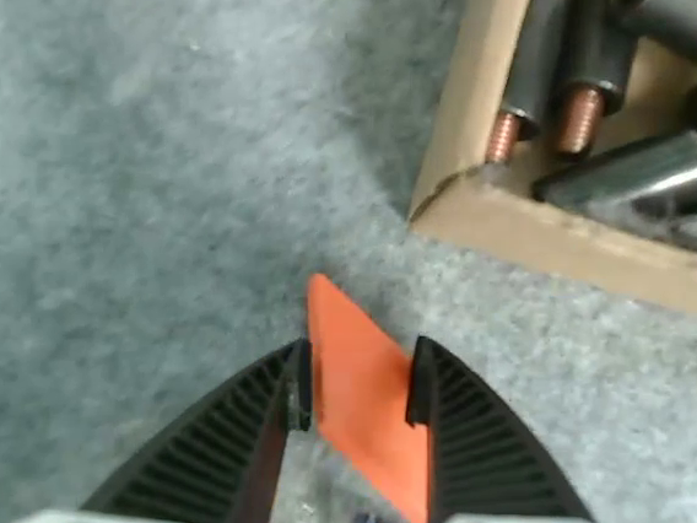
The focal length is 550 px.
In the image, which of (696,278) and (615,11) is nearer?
(696,278)

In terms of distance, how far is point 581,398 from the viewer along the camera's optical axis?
5.33 inches

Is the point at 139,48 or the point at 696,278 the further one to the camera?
the point at 139,48

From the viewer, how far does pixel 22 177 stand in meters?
0.134

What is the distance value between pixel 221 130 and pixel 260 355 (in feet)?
0.186

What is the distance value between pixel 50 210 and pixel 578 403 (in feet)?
0.445

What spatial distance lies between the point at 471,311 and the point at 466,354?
11 millimetres

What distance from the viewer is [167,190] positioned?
0.136m

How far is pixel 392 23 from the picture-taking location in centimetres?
14.5

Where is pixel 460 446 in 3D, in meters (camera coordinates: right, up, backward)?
(0.018, -0.030, -0.092)

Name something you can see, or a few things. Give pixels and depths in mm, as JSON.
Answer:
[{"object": "cardboard box", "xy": [517, 224], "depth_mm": 101}]

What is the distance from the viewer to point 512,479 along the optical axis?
0.277ft

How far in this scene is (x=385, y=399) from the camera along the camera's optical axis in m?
0.125

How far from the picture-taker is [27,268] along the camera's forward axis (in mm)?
132

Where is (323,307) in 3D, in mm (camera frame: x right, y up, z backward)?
(-6, -11, -127)

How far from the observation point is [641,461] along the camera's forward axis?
13.4 cm
